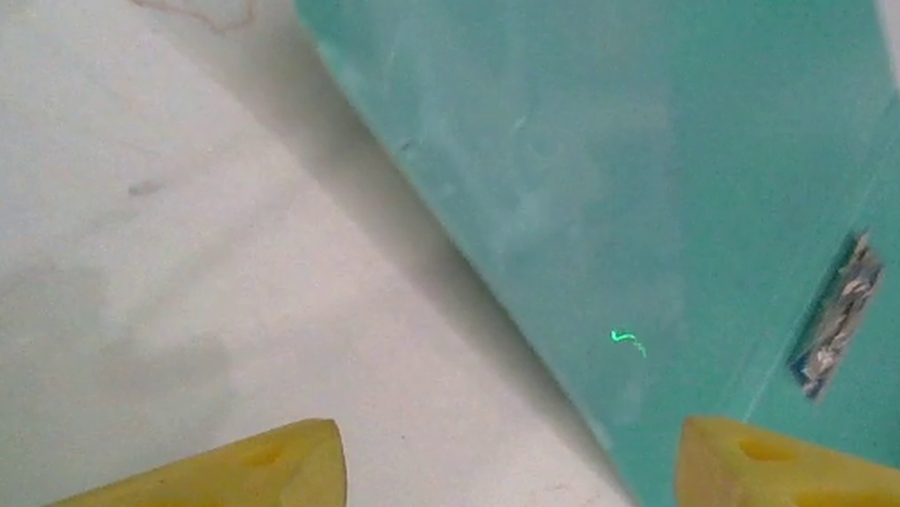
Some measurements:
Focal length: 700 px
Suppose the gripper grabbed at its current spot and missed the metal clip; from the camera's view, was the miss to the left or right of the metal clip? Left.
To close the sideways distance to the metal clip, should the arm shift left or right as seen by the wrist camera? Right.
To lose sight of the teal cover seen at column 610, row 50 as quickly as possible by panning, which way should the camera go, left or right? Left.
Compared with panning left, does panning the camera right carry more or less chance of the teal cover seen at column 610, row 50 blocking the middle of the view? More.
